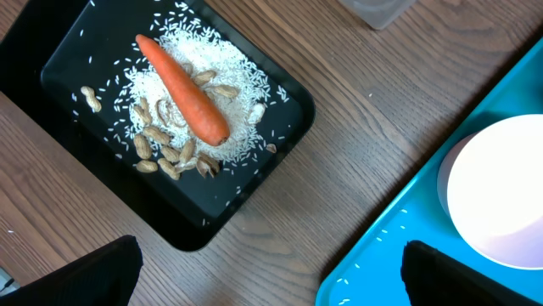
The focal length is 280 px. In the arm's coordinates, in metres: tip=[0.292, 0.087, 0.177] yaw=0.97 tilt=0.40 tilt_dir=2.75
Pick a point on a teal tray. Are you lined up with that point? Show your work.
Teal tray: at (362, 283)
Where the gripper would land: (287, 175)
Error right in the image ≈ 0.077 m
Error up in the image ≈ -0.107 m
Image right, in the arm's axes = (cos(yaw), sin(yaw)) = (cos(0.97), sin(0.97)) = (0.565, 0.825)
Image up, in the arm's axes = (-sin(yaw), cos(yaw)) = (-0.825, 0.565)
Move = error right × image right + error up × image up = 0.077 × (0.565, 0.825) + (-0.107) × (-0.825, 0.565) = (0.132, 0.003) m
New position = tip + move = (0.292, 0.087) + (0.132, 0.003) = (0.424, 0.090) m
Length of the move = √(0.132² + 0.003²) = 0.132 m
Lined up (within 0.02 m)? 0.132 ≥ 0.02, so no
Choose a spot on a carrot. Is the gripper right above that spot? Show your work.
Carrot: at (206, 121)
Where the gripper would land: (287, 175)
Error right in the image ≈ -0.069 m
Error up in the image ≈ 0.052 m
Image right, in the arm's axes = (cos(yaw), sin(yaw)) = (cos(0.97), sin(0.97)) = (0.565, 0.825)
Image up, in the arm's axes = (-sin(yaw), cos(yaw)) = (-0.825, 0.565)
Move = error right × image right + error up × image up = -0.069 × (0.565, 0.825) + 0.052 × (-0.825, 0.565) = (-0.082, -0.028) m
New position = tip + move = (0.292, 0.087) + (-0.082, -0.028) = (0.210, 0.059) m
Length of the move = √((-0.082)² + (-0.028)²) = 0.087 m
Lined up (within 0.02 m)? 0.087 ≥ 0.02, so no
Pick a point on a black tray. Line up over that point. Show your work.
Black tray: at (46, 69)
Where the gripper would land: (287, 175)
Error right in the image ≈ -0.263 m
Error up in the image ≈ 0.112 m
Image right, in the arm's axes = (cos(yaw), sin(yaw)) = (cos(0.97), sin(0.97)) = (0.565, 0.825)
Image up, in the arm's axes = (-sin(yaw), cos(yaw)) = (-0.825, 0.565)
Move = error right × image right + error up × image up = -0.263 × (0.565, 0.825) + 0.112 × (-0.825, 0.565) = (-0.241, -0.154) m
New position = tip + move = (0.292, 0.087) + (-0.241, -0.154) = (0.051, -0.067) m
Length of the move = √((-0.241)² + (-0.154)²) = 0.286 m
Lined up before moving (within 0.02 m)? 0.286 ≥ 0.02, so no
